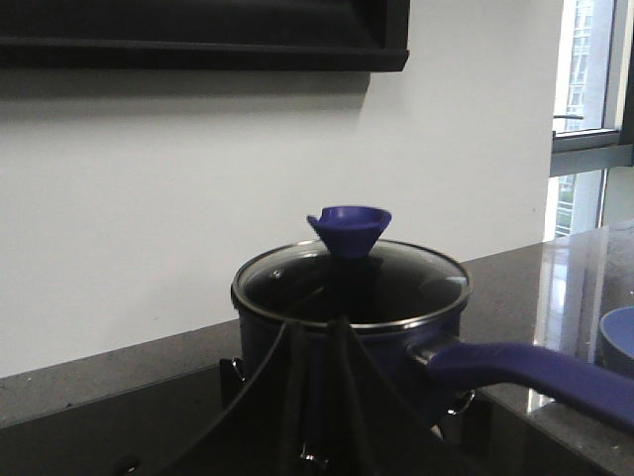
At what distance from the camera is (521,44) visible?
741 millimetres

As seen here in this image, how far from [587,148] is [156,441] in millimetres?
1474

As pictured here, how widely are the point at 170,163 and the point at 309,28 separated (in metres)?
0.208

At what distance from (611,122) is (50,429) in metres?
1.644

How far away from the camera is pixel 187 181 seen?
54.6 centimetres

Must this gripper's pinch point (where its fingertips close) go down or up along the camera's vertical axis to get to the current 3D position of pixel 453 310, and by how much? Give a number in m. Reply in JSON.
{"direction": "down", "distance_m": 0.024}

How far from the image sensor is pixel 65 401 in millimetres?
468

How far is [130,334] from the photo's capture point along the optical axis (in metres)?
0.558

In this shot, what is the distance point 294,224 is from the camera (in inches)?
24.47

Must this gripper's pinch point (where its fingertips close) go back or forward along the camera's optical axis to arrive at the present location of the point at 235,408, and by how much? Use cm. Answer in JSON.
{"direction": "back", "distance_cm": 4.1}

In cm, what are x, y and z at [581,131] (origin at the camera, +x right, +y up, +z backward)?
(79.2, 26.1, -148.2)

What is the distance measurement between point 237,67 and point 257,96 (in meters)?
0.083

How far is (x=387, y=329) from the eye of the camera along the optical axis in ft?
0.928

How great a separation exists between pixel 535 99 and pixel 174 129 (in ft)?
1.880

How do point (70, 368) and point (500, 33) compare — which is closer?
point (70, 368)

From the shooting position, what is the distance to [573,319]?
60.9 cm

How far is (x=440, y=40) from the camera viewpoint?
2.192 feet

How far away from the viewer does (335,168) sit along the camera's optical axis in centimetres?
63.5

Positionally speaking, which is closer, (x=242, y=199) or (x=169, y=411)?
(x=169, y=411)

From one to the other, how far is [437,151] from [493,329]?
265 millimetres

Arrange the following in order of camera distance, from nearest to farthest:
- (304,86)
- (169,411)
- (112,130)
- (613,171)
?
(169,411)
(112,130)
(304,86)
(613,171)

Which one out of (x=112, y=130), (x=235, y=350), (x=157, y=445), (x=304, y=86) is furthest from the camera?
(x=304, y=86)

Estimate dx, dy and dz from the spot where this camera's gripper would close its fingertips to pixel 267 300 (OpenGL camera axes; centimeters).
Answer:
(-3.2, -2.2, -20.7)

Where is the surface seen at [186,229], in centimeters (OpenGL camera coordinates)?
(-14.9, -1.3, -55.7)

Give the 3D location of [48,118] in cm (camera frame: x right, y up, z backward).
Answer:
(-25.5, 9.4, -46.7)

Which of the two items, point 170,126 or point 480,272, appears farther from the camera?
point 480,272

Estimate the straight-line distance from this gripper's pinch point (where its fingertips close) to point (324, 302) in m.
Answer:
0.198
